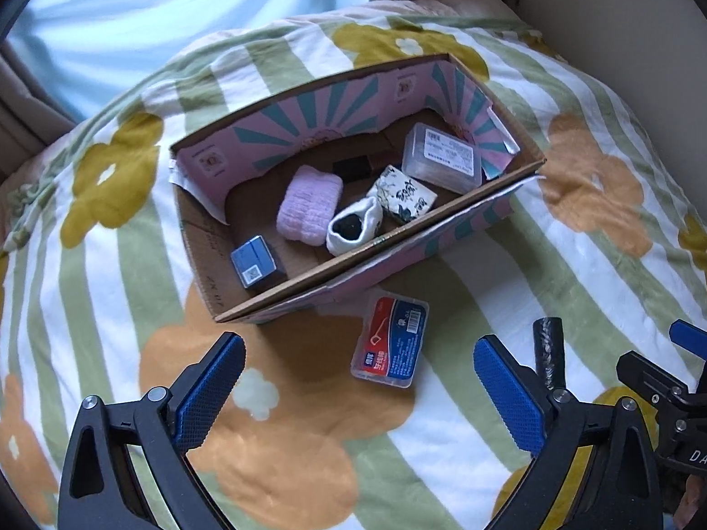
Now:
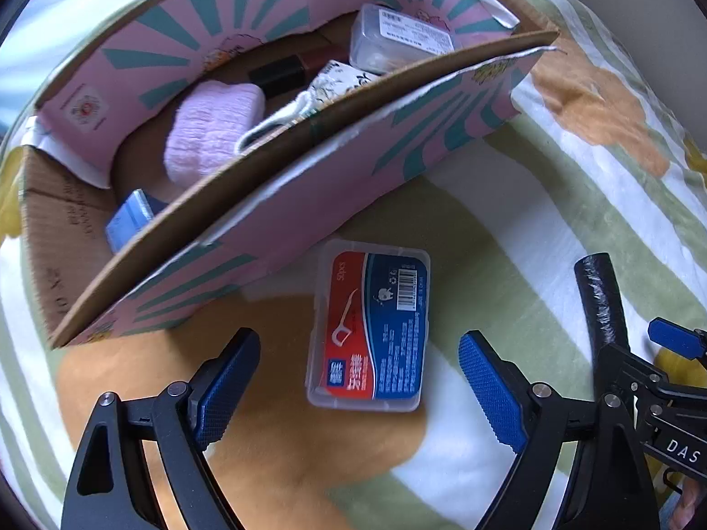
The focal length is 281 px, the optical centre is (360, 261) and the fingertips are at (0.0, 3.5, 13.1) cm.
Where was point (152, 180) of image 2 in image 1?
[260, 224]
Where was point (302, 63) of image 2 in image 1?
[369, 163]
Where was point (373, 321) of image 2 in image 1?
[393, 335]
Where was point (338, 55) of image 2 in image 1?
[394, 160]
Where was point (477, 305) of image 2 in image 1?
[455, 339]
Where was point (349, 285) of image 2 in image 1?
[383, 315]
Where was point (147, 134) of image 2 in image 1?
[254, 188]
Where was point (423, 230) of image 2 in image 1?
[430, 289]
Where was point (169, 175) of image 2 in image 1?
[278, 228]
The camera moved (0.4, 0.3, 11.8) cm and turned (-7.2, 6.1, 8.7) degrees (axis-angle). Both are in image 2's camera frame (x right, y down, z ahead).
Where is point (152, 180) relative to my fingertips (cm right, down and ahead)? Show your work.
In image 1: (260, 224)
Lens distortion: too large to triangulate
Estimated depth ≈ 15.4 cm
Right of the camera ≈ -14.8 cm
Down from the camera ≈ -5.8 cm
Offset = (right, down, depth) - fingertips = (-14.8, -5.8, 15.4) - (0.0, 3.5, 13.1) = (-14.8, -9.3, 2.3) cm
Would closing now pinch that exact spot? no
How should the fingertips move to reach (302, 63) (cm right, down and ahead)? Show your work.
In image 1: (369, 163)
Lens distortion: too large to triangulate
Estimated depth ≈ 17.1 cm
Right of the camera ≈ -4.4 cm
Down from the camera ≈ -15.0 cm
Offset = (right, down, depth) - fingertips = (-4.4, -15.0, 17.1) - (0.0, 3.5, 13.1) = (-4.4, -18.5, 4.0) cm
Would closing now pinch that exact spot? no
